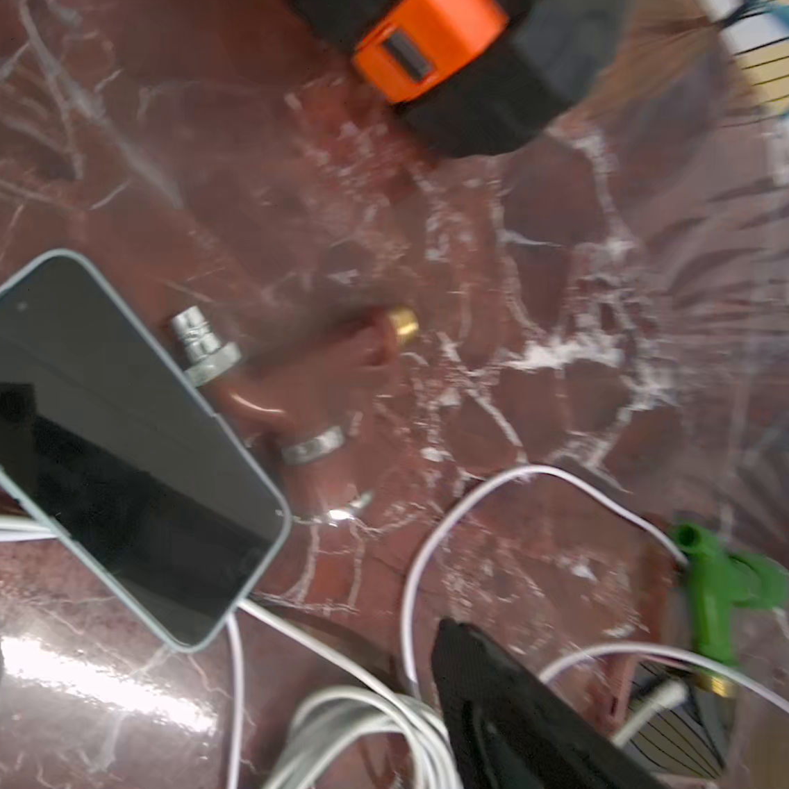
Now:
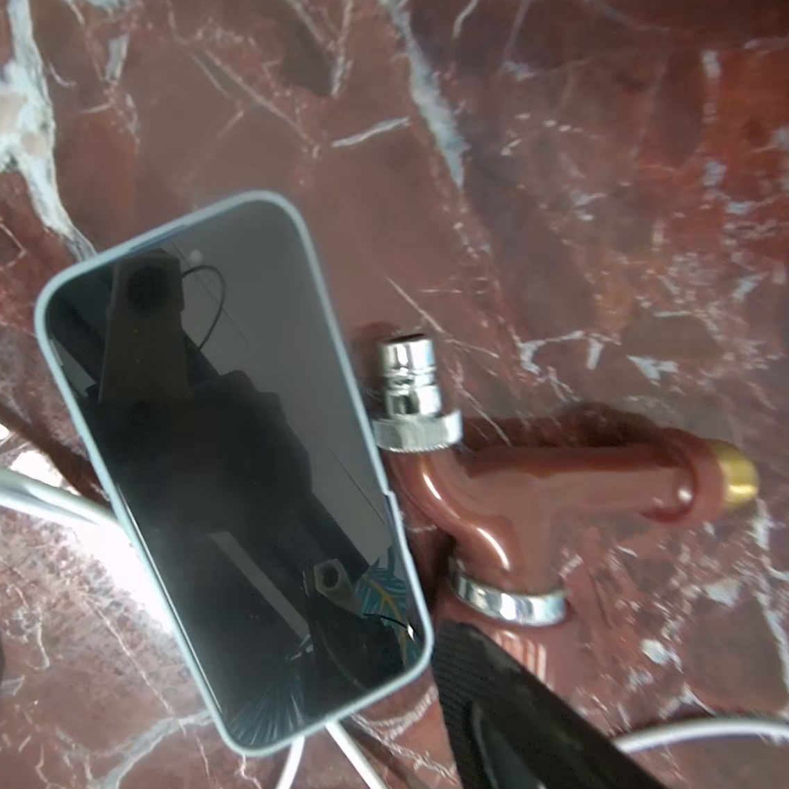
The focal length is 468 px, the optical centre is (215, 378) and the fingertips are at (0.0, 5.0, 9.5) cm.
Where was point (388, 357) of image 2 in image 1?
[176, 325]
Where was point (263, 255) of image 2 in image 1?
[69, 290]
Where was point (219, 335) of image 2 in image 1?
[57, 351]
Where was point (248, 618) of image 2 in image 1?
[158, 549]
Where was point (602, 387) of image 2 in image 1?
[321, 299]
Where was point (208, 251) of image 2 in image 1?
[30, 300]
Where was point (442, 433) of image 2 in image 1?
[226, 358]
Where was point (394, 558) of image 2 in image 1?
[241, 463]
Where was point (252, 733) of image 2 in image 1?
[196, 633]
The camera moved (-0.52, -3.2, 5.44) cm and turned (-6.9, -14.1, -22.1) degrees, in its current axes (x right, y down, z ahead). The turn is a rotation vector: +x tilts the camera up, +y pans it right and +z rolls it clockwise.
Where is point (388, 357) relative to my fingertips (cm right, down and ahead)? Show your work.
Same point in image 1: (176, 325)
Lens distortion: small
With the camera's turn undone = (176, 325) rotated by (6.9, 14.1, 22.1) degrees = (325, 278)
Parallax in y = 278 - 357 = -79 px
Pixels from centre = 278 - 378 = -100 px
Depth = (focal length * move down - pixels from centre * move ahead) / parallax = (468 * (-3.2) - (-100) * 5.44) / (-79) = (-1497.6 - (-544)) / (-79) = -953.6 / (-79) = 12.1 cm
Right of the camera = (x - centre x) * depth / focal length = (388 - 215) * 12.1 / 468 = 4.5 cm
Down from the camera = (y - centre y) * depth / focal length = (357 - 378) * 12.1 / 468 = -0.5 cm
From the fingertips = (right, down, depth) - fingertips = (4.5, -0.5, 12.1) - (0.0, 5.0, 9.5) = (4.5, -5.5, 2.6) cm
Between the fingers? no
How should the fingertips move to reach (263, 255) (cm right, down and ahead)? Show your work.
Same point in image 1: (69, 290)
Lens distortion: small
With the camera's turn undone = (69, 290) rotated by (6.9, 14.1, 22.1) degrees = (237, 208)
Parallax in y = 208 - 255 = -47 px
Pixels from centre = 208 - 378 = -170 px
Depth = (focal length * move down - pixels from centre * move ahead) / parallax = (468 * (-3.2) - (-170) * 5.44) / (-47) = (-1497.6 - (-924.8)) / (-47) = -572.8 / (-47) = 12.2 cm
Right of the camera ≈ 1.3 cm
Down from the camera ≈ -3.0 cm
From the fingertips = (right, down, depth) - fingertips = (1.3, -3.0, 12.2) - (0.0, 5.0, 9.5) = (1.3, -8.0, 2.7) cm
Between the fingers? no
